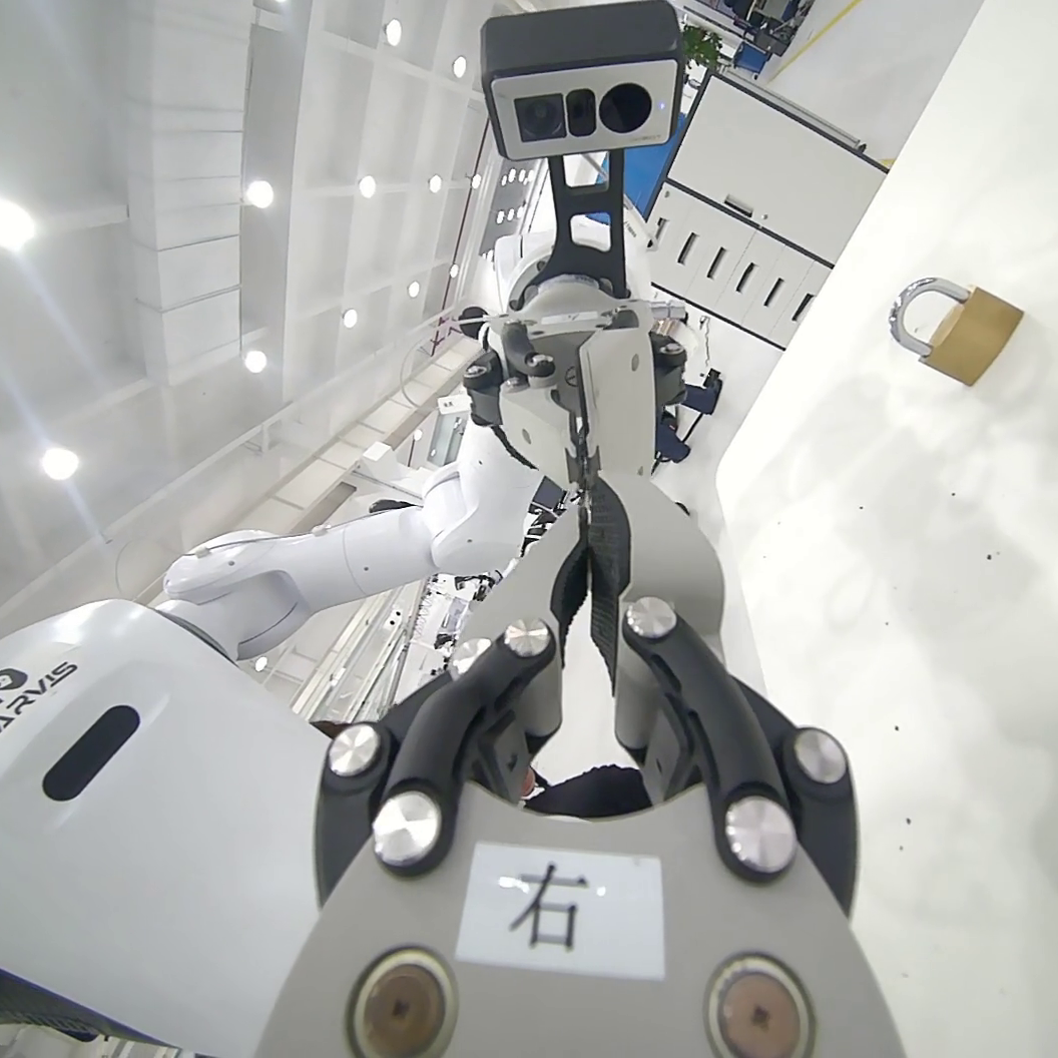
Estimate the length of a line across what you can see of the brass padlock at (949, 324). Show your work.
True size ≈ 4.3 cm
Opposite edges: (928, 365), (969, 288)
Size in the image = √((969 - 928)² + (365 - 288)²) = 87 px
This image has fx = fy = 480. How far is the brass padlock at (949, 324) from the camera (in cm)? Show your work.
Depth = focal length · true size / size in the image = 480 · 4.3 / 87 = 23.7 cm
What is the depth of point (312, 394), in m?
4.885
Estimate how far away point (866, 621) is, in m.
0.279
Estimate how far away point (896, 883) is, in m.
0.200
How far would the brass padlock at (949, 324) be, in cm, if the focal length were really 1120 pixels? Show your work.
Depth = focal length · true size / size in the image = 1120 · 4.3 / 87 = 55.4 cm
